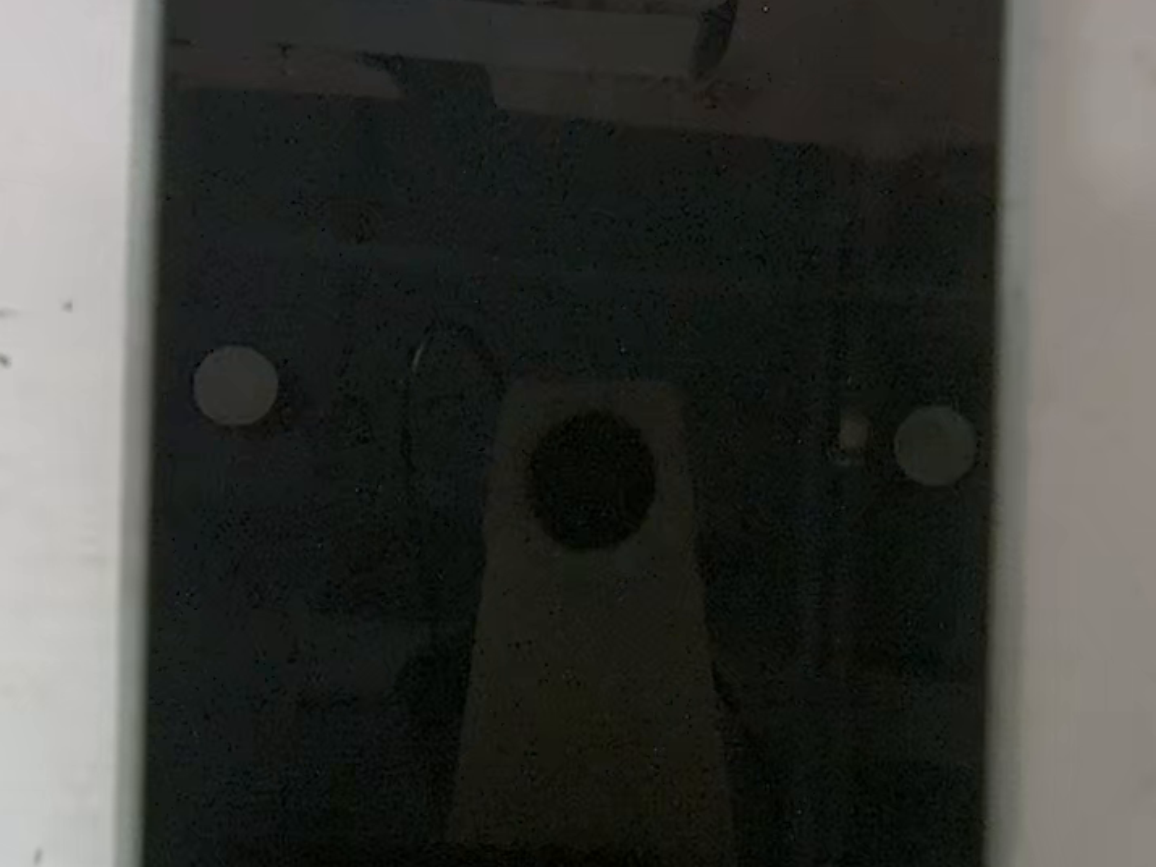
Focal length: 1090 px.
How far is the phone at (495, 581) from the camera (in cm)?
9.3
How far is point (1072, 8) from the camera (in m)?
0.102
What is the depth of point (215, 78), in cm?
9.4
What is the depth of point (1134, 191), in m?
0.102
